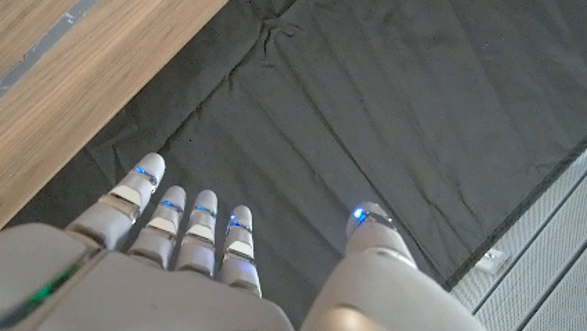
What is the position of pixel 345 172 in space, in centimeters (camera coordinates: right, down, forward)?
(11.8, 1.8, 75.1)

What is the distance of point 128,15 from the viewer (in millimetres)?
300

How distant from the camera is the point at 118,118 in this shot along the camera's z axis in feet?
1.756

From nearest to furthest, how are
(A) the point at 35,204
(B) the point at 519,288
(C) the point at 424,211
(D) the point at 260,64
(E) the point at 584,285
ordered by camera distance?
(A) the point at 35,204 < (D) the point at 260,64 < (C) the point at 424,211 < (E) the point at 584,285 < (B) the point at 519,288

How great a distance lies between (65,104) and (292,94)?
44.8 centimetres

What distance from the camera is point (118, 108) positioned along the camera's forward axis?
1.490ft

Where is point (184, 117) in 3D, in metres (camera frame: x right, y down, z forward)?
(-0.215, -0.087, 0.587)

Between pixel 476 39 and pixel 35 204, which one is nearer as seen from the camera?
pixel 35 204

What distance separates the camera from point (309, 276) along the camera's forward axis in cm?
73.7

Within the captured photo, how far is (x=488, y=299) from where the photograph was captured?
1555 mm

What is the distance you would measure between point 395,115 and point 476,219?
35.3 centimetres

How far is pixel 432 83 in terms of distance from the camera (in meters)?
0.832

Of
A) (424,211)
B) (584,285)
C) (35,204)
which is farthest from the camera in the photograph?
(584,285)

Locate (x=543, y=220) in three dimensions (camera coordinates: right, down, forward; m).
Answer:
(1.195, 0.261, 1.658)

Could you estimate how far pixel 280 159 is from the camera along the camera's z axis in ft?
2.241

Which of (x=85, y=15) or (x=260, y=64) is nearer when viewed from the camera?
(x=85, y=15)

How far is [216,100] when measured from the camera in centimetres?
61.2

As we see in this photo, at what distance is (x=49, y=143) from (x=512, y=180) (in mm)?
1051

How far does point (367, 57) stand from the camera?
0.767 metres

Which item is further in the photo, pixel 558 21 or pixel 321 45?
pixel 558 21

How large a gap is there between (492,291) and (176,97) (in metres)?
1.675

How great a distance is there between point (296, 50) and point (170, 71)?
10.49 inches

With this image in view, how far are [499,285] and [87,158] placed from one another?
1.791 m
